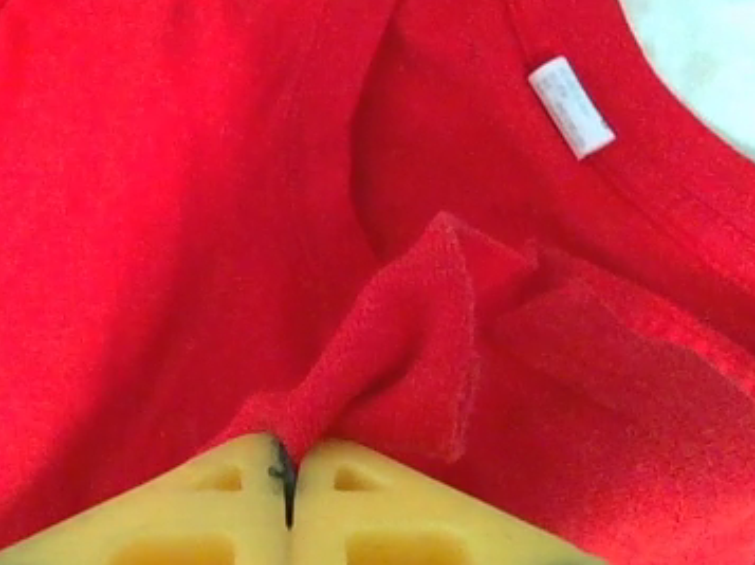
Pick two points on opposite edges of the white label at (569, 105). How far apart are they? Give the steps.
Actual span: about 2.6 cm
Endpoints: (543, 64), (598, 150)
Apparent span = sqrt((598 - 543)^2 + (150 - 64)^2) = 102 px
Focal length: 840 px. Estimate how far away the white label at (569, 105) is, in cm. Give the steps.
Depth = focal length * actual span / apparent span = 840 * 2.6 / 102 = 21.4 cm
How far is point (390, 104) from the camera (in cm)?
23.3
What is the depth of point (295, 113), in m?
0.240
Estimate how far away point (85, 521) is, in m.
0.072
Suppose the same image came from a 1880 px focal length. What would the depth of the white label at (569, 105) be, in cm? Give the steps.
Depth = focal length * actual span / apparent span = 1880 * 2.6 / 102 = 47.9 cm
